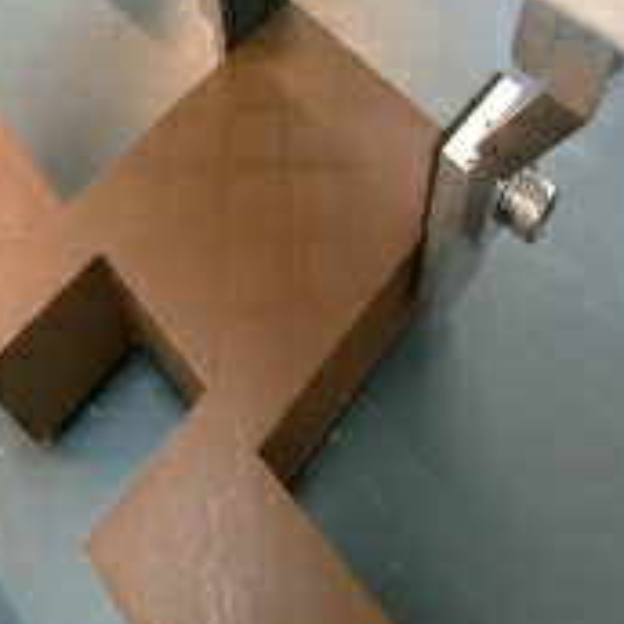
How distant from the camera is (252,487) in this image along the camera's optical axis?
10.6 cm

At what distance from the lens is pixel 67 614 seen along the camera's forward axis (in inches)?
4.96

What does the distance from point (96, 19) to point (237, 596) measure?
0.526ft

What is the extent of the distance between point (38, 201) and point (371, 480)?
0.093 meters

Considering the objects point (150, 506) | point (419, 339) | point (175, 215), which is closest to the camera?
point (150, 506)

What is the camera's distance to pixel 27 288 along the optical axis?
0.122 metres

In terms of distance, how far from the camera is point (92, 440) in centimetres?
14.0

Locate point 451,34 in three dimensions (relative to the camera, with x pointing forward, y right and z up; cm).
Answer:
(19.3, 4.8, 7.2)

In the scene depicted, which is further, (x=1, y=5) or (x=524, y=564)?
(x=1, y=5)

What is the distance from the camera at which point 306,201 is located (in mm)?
131

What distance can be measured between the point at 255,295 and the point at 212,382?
1.7cm

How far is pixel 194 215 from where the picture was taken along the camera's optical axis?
0.129 metres

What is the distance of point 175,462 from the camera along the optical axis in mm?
107

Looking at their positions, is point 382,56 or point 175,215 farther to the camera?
point 382,56

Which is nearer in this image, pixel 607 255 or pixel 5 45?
pixel 607 255

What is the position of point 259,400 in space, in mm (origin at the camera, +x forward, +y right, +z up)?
(112, -10, -13)

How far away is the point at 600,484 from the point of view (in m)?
0.137

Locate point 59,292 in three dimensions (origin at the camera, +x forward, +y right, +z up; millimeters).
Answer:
(122, -54, 3)

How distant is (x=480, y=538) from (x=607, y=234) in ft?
0.262

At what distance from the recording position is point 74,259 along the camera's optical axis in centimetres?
12.5

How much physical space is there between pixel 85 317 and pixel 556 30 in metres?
0.108

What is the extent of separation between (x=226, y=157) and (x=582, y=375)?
0.100 metres

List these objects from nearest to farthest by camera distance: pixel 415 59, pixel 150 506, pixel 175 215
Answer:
pixel 150 506
pixel 175 215
pixel 415 59
